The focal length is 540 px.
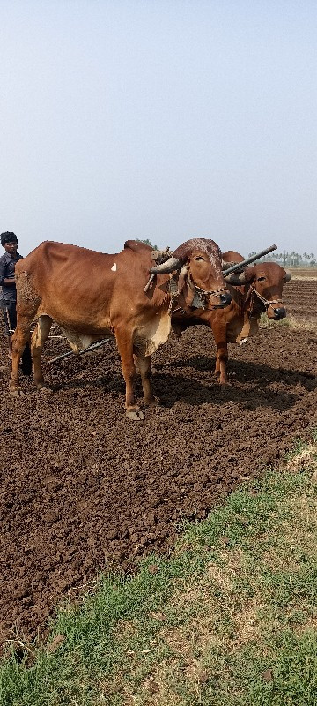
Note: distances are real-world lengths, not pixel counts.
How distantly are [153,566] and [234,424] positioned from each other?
114 inches

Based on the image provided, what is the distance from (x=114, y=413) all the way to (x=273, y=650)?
4.29m

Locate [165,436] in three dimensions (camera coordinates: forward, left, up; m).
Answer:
(6.46, -0.09, -0.99)

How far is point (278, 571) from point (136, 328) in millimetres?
3671

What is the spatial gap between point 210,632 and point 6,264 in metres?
6.78

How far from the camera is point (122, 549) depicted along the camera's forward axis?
438cm

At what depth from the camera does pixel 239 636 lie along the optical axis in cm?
350

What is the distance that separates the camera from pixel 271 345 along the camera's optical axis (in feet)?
37.1

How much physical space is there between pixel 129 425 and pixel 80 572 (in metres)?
2.80

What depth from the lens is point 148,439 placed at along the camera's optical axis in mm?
6359

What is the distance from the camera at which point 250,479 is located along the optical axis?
5359 millimetres

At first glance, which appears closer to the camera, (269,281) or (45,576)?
(45,576)

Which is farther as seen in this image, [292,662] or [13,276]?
[13,276]

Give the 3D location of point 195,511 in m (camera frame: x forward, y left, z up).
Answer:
(4.84, -0.33, -1.41)

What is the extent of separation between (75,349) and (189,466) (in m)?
2.87

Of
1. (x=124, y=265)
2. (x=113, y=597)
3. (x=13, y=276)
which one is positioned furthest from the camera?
(x=13, y=276)

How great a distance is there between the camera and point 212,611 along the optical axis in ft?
12.2

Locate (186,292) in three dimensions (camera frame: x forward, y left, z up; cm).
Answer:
(673, -34, 75)

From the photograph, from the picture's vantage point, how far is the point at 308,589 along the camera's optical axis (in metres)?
3.84

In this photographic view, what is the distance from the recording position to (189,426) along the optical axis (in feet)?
22.1

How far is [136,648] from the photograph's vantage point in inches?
135

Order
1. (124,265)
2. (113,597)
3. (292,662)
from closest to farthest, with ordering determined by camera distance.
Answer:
(292,662) → (113,597) → (124,265)
